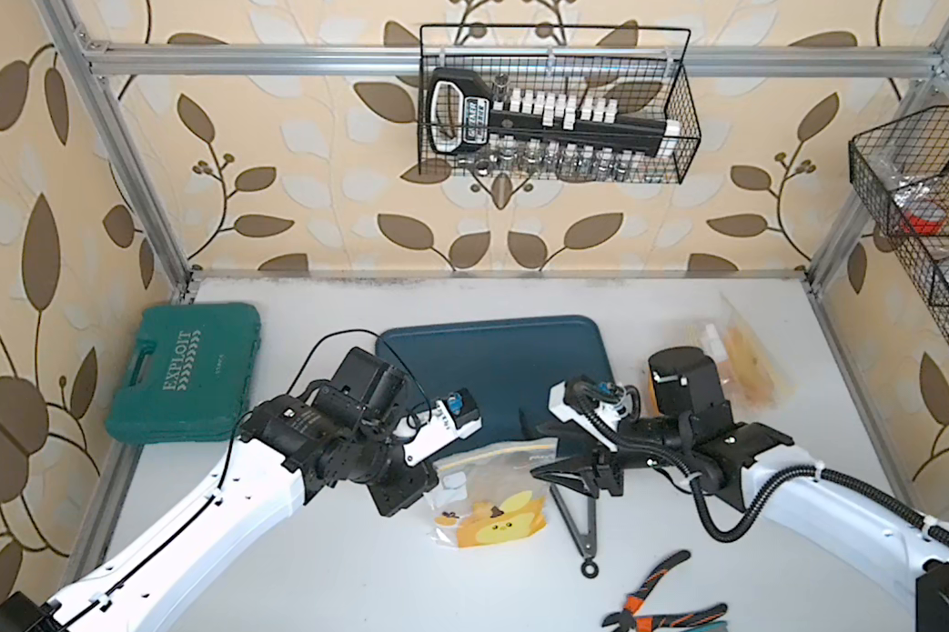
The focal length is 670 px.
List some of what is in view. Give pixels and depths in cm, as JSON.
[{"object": "orange black pliers", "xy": [631, 619], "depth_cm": 83.7}, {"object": "black socket set holder", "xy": [464, 114], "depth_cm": 86.0}, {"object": "green plastic tool case", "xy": [187, 382], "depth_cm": 102.2}, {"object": "red item in basket", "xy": [927, 228], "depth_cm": 83.3}]
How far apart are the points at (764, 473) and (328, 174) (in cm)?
80.7
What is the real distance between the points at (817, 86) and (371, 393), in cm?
82.5
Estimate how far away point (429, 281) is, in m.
1.233
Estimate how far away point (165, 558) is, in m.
0.457
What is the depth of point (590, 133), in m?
0.837
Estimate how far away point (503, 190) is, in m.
1.130
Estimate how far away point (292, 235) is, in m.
1.205
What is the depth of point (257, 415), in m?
0.574
